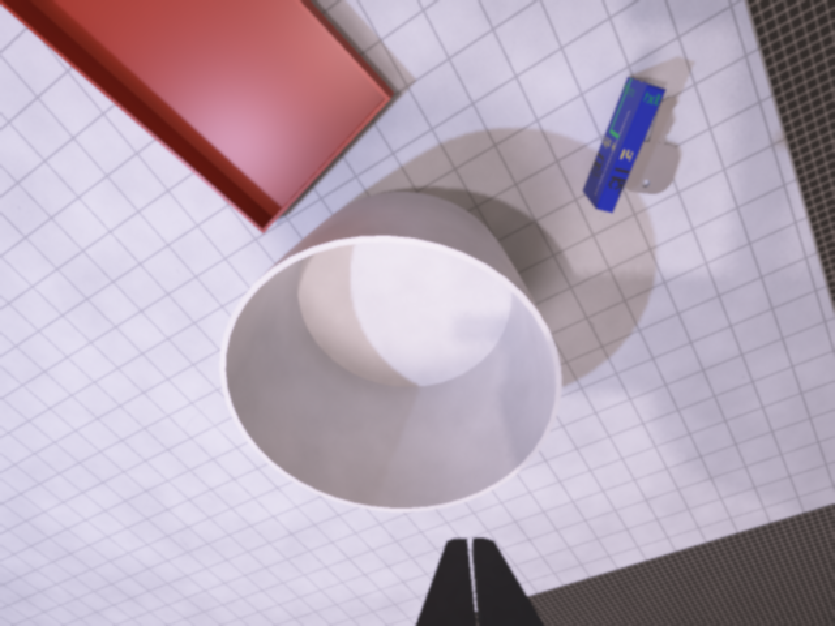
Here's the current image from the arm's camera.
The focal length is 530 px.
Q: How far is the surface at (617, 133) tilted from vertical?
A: 0 deg
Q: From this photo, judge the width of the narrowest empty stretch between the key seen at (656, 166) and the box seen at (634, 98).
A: 0.6cm
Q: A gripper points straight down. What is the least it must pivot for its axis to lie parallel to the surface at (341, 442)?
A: 7 deg
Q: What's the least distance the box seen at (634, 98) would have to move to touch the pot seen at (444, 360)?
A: 4.5cm
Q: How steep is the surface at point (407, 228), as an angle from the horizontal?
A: 85 deg
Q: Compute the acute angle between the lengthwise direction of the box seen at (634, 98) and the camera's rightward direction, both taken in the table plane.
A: 77 deg
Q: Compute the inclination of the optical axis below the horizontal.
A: 60 deg
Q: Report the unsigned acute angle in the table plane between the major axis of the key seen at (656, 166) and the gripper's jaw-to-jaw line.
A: 84 deg
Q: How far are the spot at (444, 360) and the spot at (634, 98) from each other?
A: 17.0cm
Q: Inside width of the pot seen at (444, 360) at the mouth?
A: 14.0cm
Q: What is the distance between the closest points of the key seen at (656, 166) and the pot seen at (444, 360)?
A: 6.7cm
